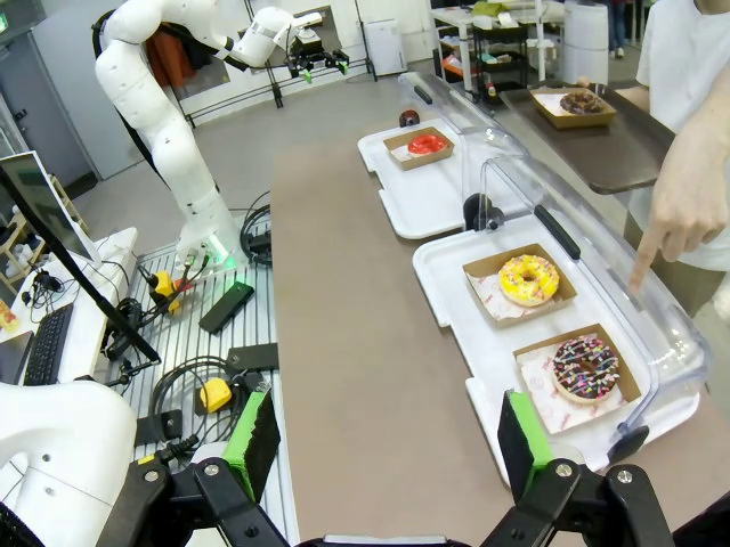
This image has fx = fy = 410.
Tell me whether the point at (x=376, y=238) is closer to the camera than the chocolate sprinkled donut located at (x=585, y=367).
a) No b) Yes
a
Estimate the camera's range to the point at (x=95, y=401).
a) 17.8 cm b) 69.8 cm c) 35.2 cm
c
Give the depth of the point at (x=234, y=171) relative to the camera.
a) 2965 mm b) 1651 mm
a
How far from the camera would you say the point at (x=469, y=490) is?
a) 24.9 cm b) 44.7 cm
b
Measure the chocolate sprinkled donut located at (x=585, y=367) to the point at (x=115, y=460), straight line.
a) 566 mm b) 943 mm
a
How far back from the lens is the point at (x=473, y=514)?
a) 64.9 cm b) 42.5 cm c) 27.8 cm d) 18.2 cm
b
